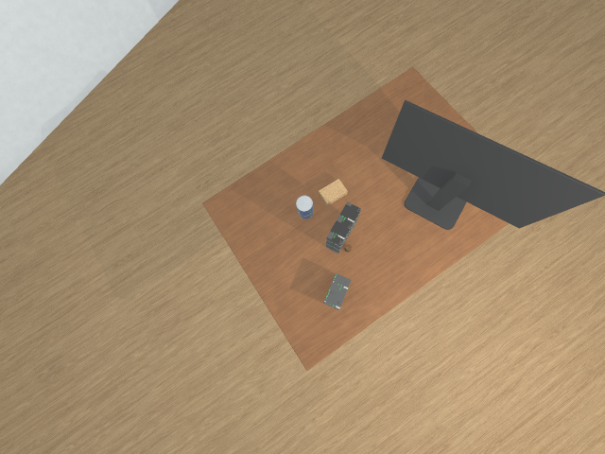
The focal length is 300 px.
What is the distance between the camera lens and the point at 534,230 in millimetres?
2012

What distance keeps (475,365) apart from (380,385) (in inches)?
23.47

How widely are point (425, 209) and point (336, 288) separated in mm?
509

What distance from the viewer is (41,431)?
6.252 ft

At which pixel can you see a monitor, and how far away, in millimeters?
(477, 168), 931 millimeters

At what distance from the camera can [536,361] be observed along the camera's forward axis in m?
1.818

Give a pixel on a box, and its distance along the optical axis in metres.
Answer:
[337,291], 1.132 metres

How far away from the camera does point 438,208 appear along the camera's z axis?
4.048 ft

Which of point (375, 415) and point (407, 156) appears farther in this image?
point (375, 415)

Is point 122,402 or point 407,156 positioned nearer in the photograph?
point 407,156

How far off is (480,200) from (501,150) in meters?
0.288

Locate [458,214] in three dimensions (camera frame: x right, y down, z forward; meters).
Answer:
(0.644, -0.053, 1.241)

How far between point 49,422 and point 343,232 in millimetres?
2313

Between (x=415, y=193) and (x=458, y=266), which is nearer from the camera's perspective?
(x=415, y=193)

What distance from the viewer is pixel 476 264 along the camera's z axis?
1982 millimetres

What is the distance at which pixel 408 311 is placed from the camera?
6.355 ft

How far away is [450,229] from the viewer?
4.040 feet

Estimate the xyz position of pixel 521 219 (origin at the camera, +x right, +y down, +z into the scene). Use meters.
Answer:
(0.756, -0.024, 1.035)

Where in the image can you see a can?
(304, 207)

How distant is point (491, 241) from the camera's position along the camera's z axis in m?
2.012
